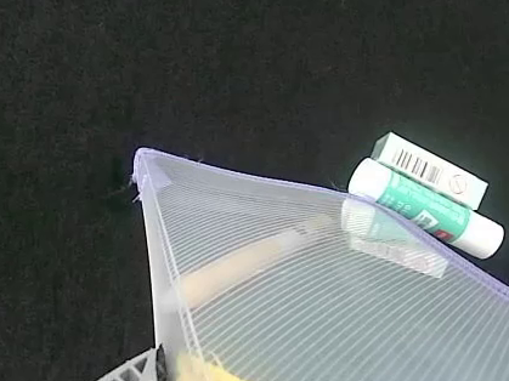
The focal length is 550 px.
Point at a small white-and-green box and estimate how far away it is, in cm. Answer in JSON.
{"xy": [433, 171], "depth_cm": 29.1}
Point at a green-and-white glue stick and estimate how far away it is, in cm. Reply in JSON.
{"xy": [422, 208], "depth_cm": 29.1}
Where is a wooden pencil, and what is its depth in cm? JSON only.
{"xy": [239, 269], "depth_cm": 21.5}
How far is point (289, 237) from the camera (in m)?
0.244
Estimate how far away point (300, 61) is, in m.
0.276
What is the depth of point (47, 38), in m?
0.258
